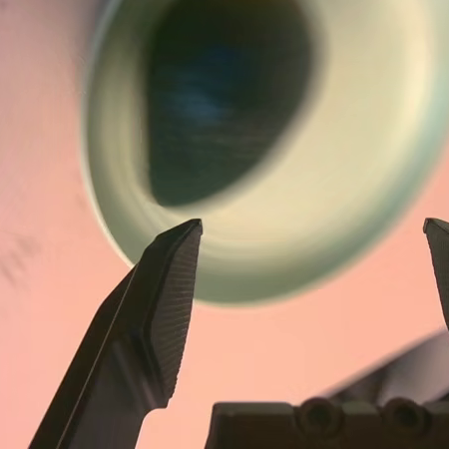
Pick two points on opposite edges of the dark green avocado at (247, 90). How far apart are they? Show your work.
True size ≈ 7.3 cm
Edge pixels: (147, 90), (305, 90)
Apparent size = 305 - 147 = 158 px
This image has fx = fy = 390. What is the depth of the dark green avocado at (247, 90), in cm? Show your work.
Distance = focal length · true size / apparent size = 390 · 7.3 / 158 = 18.0 cm
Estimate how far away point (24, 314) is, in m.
0.19
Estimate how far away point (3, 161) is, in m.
0.15
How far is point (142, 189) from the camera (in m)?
0.18
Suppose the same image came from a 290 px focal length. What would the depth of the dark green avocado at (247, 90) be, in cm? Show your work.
Distance = focal length · true size / apparent size = 290 · 7.3 / 158 = 13.4 cm
